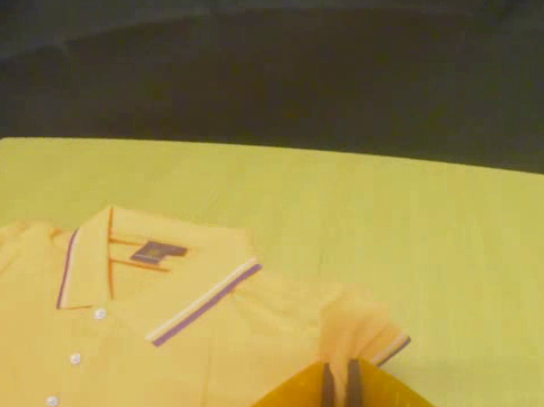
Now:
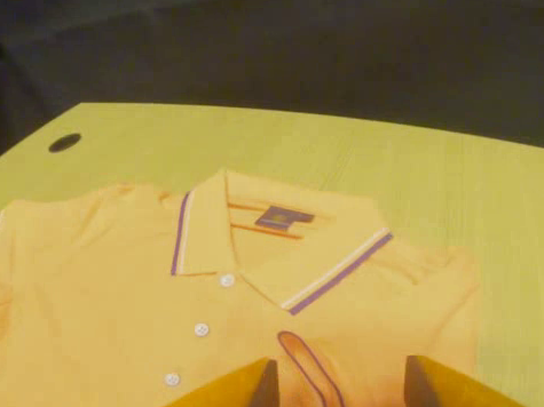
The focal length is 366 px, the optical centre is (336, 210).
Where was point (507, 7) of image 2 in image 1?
[399, 19]
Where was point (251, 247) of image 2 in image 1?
[125, 281]
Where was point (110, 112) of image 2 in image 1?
[24, 148]
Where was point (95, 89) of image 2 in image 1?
[16, 123]
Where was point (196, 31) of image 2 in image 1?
[102, 63]
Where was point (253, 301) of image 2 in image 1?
[122, 332]
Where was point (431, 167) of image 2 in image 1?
[314, 190]
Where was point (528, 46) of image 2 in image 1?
[422, 57]
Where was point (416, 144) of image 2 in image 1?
[304, 168]
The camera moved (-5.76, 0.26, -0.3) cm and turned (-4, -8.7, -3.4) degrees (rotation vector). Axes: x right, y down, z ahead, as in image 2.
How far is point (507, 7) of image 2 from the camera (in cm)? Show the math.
Match in image 1: (399, 19)
Lens distortion: too large to triangulate
Depth by eye ≈ 31.6 cm
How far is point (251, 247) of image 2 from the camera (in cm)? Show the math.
Match in image 1: (125, 281)
Lens distortion: too large to triangulate
Depth by eye ≈ 25.2 cm
